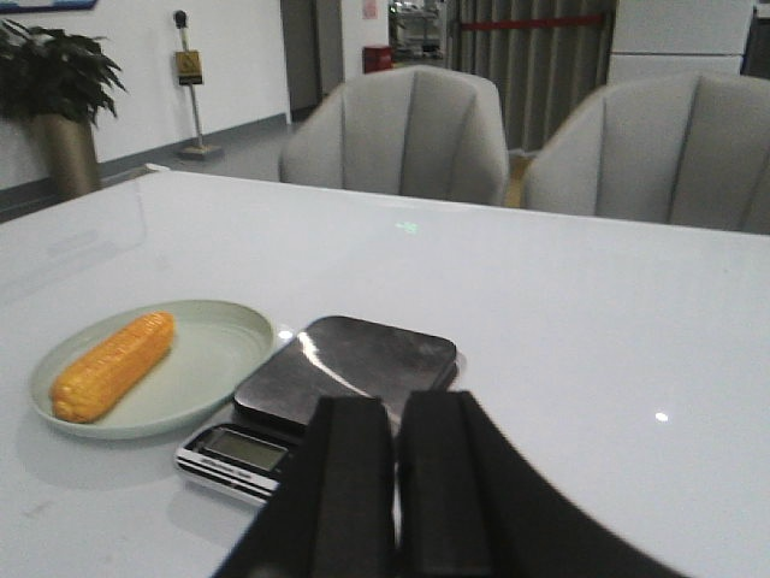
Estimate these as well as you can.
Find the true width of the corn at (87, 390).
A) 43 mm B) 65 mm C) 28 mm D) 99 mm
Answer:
A
